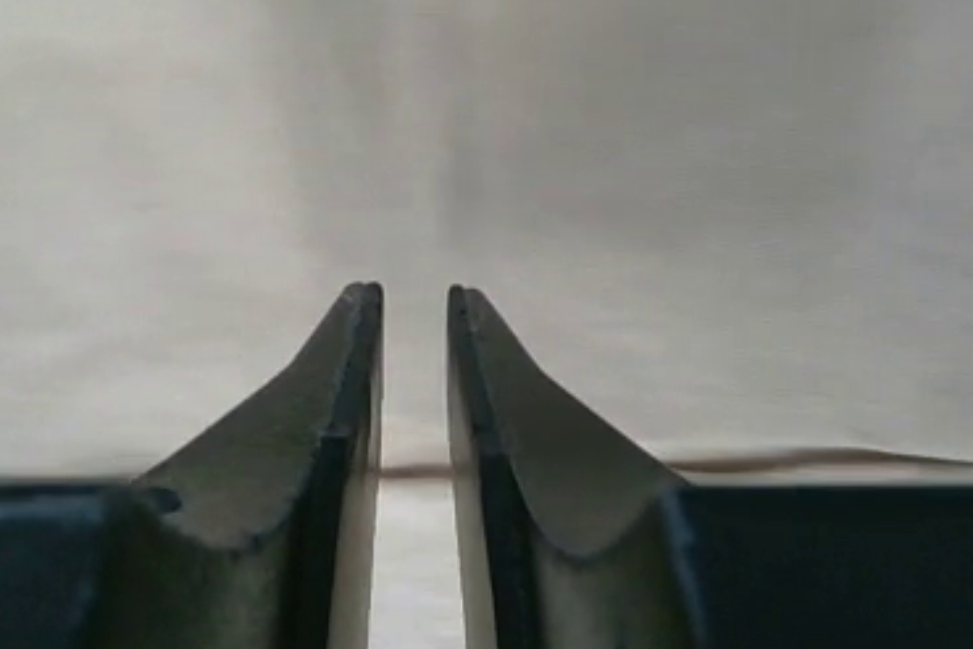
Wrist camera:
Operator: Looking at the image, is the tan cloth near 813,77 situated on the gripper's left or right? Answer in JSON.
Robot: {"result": "right"}
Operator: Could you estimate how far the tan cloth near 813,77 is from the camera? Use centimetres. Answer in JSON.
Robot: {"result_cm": 15}
